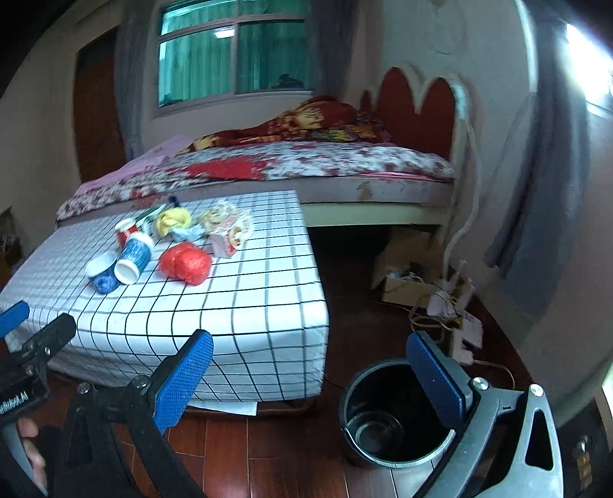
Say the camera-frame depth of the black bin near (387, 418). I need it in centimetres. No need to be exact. 52
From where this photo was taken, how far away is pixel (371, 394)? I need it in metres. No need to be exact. 0.50
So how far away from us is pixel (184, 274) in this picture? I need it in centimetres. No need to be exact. 33
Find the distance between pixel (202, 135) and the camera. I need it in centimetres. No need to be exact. 180
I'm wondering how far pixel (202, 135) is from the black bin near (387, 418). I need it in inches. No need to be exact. 94
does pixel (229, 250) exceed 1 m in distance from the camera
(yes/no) no
